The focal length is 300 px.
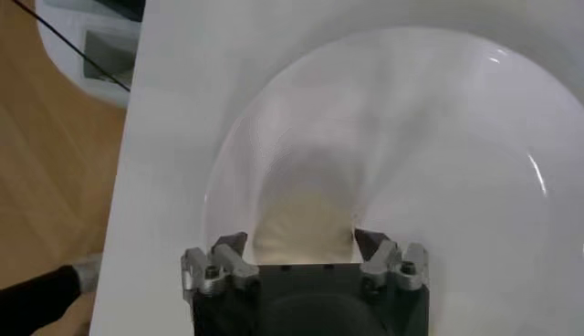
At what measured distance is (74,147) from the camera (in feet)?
3.609

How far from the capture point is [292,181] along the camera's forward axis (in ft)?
0.841

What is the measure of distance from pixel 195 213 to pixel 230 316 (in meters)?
0.153

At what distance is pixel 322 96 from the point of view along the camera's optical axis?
24.4 cm

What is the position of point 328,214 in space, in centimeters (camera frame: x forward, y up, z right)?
(23.7, -3.3, 2.5)

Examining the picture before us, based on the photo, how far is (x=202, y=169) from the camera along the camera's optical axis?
0.267 m

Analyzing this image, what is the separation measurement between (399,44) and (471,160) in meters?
0.112

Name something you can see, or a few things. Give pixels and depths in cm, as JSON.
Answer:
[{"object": "plate", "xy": [438, 137], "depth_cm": 25.0}]

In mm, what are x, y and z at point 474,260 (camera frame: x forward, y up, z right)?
(253, -75, 151)

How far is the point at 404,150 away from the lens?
0.252 m

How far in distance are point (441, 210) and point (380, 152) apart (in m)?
0.071

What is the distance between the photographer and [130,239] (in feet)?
0.885

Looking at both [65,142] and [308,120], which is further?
[65,142]

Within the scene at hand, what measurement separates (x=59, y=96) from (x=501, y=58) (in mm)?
1350

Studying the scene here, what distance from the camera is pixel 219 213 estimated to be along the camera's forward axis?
245mm

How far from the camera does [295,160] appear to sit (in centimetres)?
25.4

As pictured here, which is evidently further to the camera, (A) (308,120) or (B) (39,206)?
(B) (39,206)
